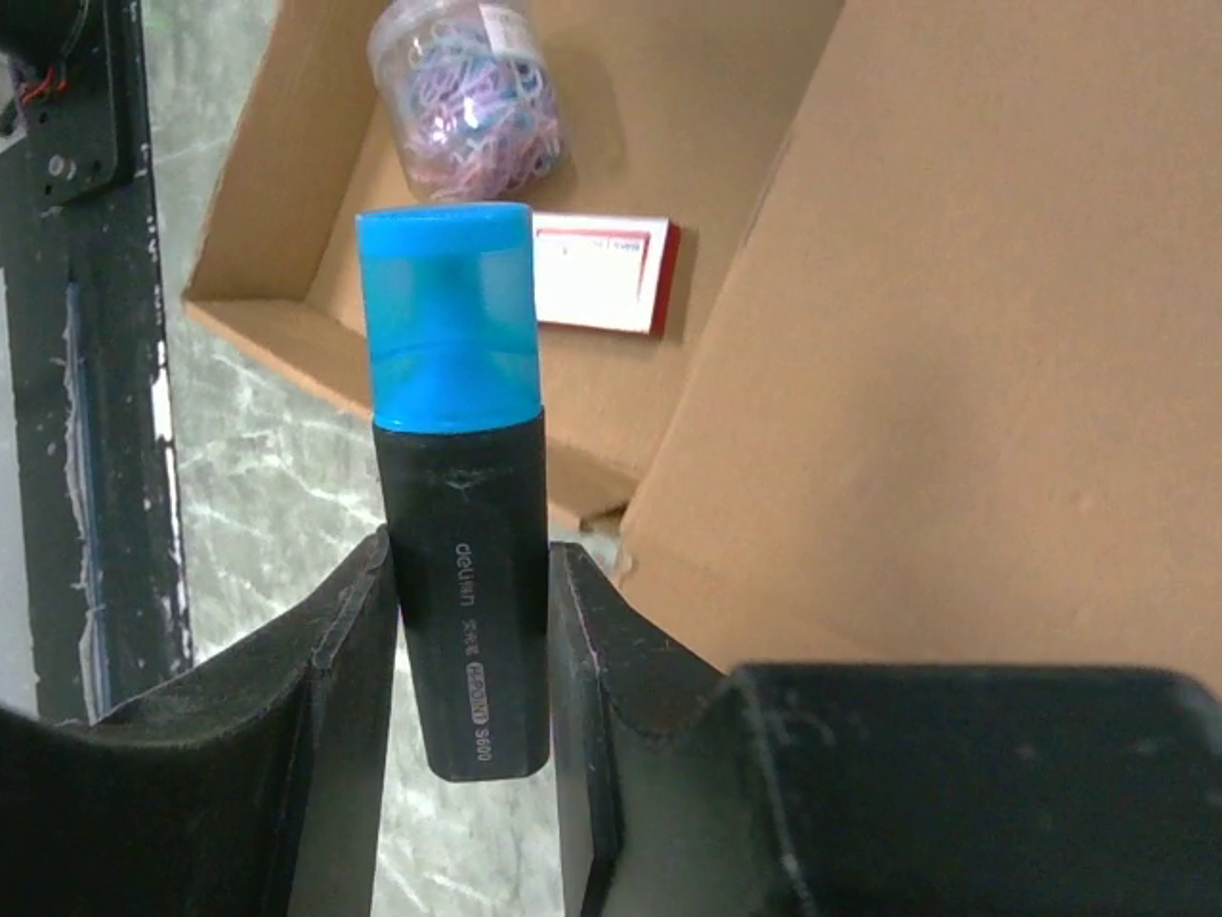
If I drew a straight line from the cardboard located at (993, 409) to the black marker located at (447, 268), how long would it be?
149 millimeters
Give me the width of the black marker, please.
25 millimeters
